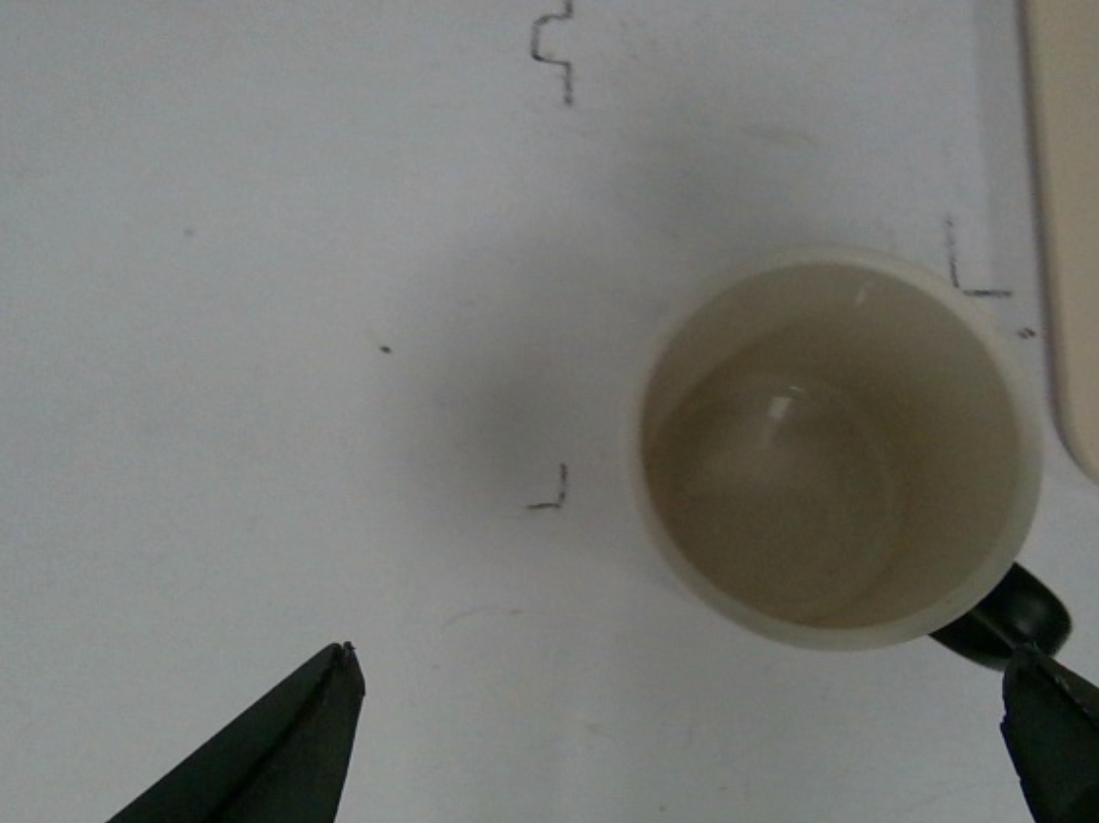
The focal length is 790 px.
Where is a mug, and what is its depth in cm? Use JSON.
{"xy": [837, 452], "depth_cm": 26.0}
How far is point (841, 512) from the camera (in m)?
0.255
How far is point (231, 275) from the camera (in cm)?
28.4
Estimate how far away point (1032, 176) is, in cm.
27.6
